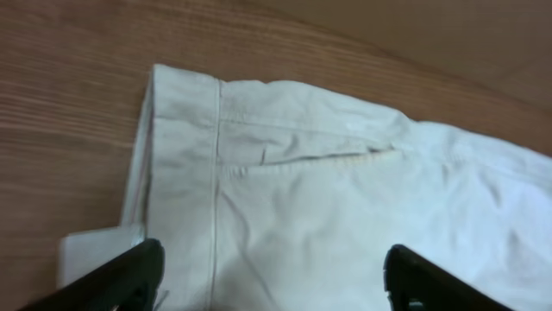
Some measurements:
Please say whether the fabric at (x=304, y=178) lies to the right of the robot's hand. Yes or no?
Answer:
yes
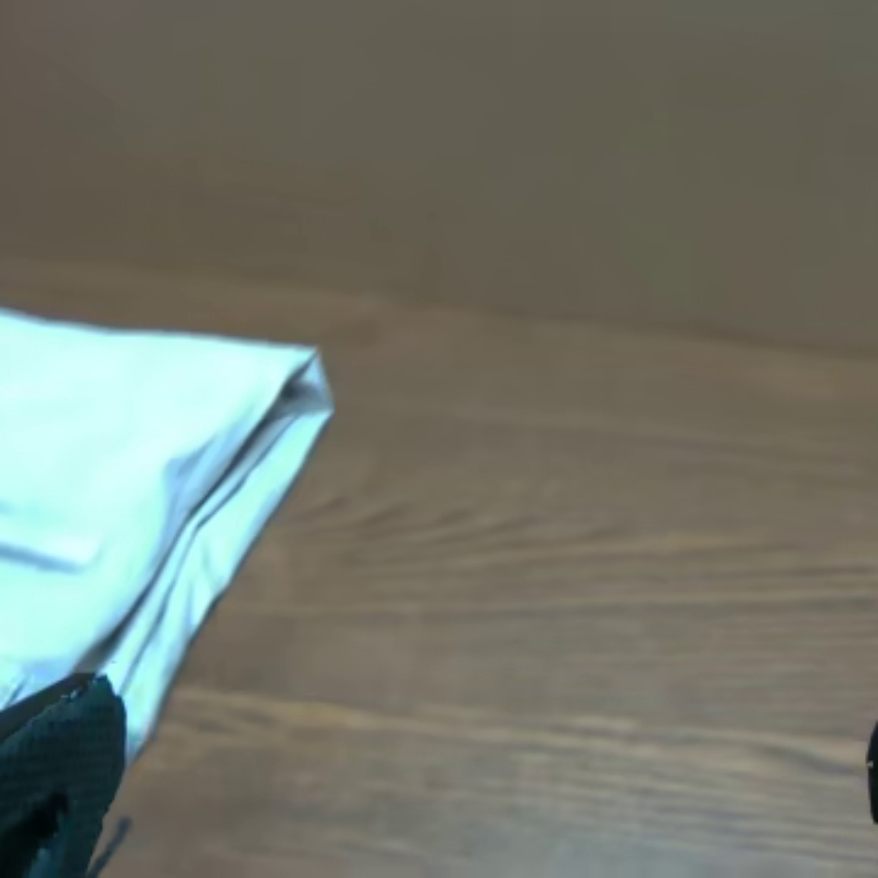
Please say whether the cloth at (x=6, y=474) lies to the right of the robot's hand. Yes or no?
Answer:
no
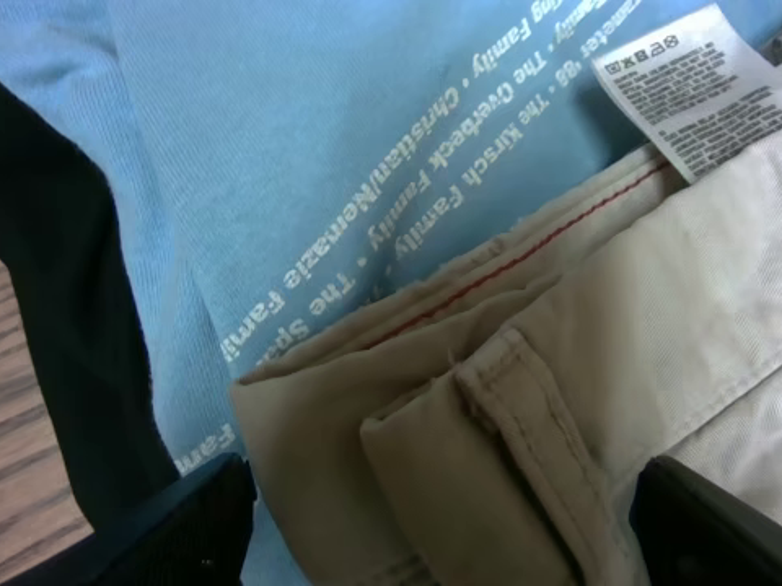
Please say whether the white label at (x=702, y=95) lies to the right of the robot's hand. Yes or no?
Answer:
yes
